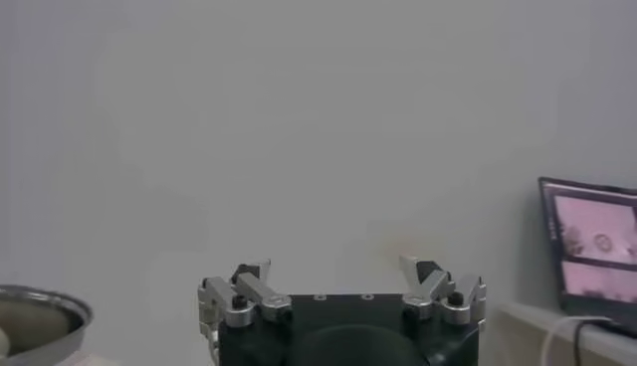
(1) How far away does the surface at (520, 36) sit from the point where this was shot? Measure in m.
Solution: 0.697
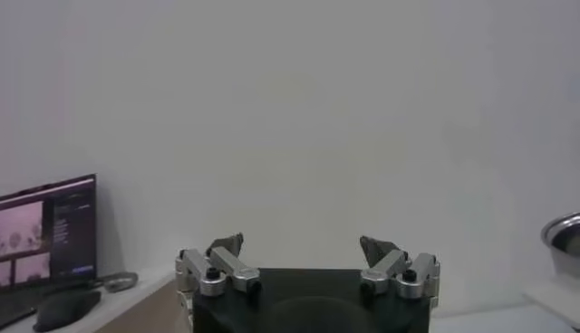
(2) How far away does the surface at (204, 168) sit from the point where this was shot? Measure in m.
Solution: 0.694
